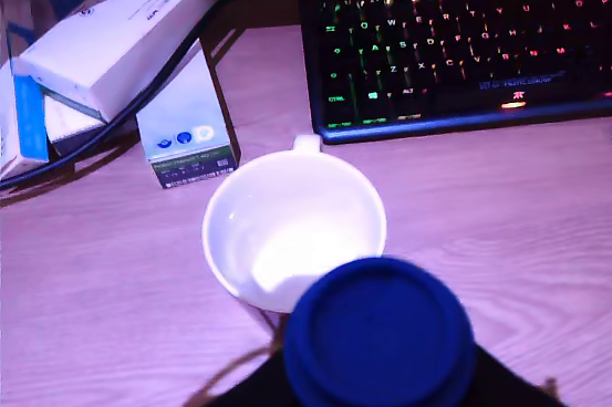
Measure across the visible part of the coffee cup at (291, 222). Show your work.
Physical size ≈ 8.2 cm
Opposite edges: (213, 273), (365, 176)
Size in the image = √((365 - 213)² + (273 - 176)²) = 180 px
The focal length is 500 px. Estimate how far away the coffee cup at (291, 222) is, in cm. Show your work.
Depth = focal length × physical size / size in the image = 500 × 8.2 / 180 = 22.8 cm
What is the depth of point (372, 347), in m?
0.076
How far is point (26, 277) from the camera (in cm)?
29.1
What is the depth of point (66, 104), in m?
0.306
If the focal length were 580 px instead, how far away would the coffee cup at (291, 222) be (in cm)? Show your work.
Depth = focal length × physical size / size in the image = 580 × 8.2 / 180 = 26.4 cm
